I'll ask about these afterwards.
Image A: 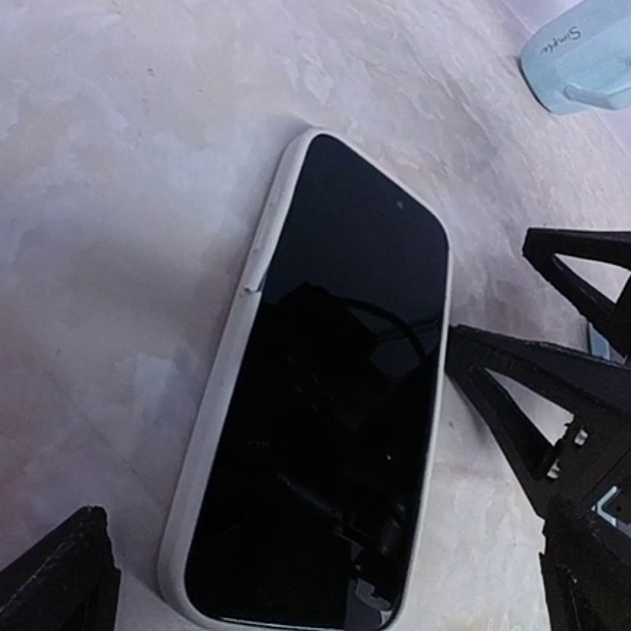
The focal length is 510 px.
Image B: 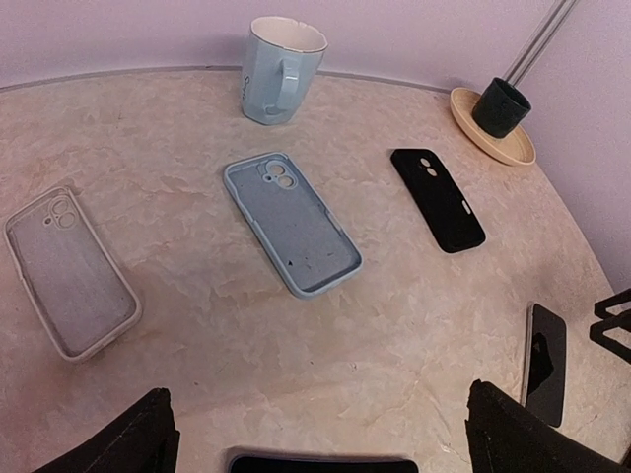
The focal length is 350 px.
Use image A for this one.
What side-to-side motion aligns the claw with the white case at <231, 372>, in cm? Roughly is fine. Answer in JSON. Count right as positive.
{"right_cm": -2}
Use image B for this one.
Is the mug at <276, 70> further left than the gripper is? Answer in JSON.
{"value": true}
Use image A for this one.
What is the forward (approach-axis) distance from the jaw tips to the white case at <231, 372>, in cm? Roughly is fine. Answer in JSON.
{"value_cm": 4}
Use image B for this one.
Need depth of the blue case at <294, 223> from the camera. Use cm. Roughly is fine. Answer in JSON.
{"value_cm": 32}
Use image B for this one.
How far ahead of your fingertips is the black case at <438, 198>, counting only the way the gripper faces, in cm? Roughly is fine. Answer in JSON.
{"value_cm": 33}
